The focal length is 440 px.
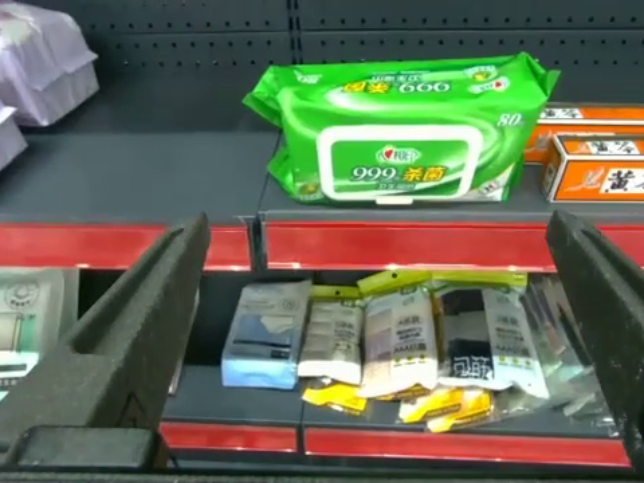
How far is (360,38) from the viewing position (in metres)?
0.55

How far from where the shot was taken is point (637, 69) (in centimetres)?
53.5

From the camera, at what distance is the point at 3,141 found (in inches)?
17.20

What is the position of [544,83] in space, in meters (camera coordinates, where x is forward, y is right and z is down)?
(0.298, 0.152, -0.108)

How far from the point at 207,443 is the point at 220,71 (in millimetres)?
546

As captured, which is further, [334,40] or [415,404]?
[415,404]

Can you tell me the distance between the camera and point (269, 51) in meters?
0.57

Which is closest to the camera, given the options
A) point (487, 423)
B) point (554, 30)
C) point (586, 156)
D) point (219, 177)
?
point (586, 156)

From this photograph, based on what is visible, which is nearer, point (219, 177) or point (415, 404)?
point (219, 177)

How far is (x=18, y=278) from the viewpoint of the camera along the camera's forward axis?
75.4cm

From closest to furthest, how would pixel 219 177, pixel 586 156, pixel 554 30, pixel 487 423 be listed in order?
pixel 586 156
pixel 219 177
pixel 554 30
pixel 487 423

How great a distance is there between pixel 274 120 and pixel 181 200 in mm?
113

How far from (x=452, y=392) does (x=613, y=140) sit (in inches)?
16.04

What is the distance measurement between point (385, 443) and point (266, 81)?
545mm

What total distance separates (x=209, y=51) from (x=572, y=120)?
0.43 m

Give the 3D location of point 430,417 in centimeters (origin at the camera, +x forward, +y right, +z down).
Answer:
(63.8, 15.7, 25.6)

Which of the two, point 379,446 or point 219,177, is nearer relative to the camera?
point 219,177

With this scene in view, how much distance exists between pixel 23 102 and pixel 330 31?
34.3 cm

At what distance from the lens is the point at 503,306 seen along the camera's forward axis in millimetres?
678

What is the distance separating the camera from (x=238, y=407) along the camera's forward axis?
2.272 feet

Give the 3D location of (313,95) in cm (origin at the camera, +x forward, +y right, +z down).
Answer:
(30.3, -0.5, -9.9)

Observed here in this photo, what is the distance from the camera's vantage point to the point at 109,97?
554 mm

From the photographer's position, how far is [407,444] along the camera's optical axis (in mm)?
651
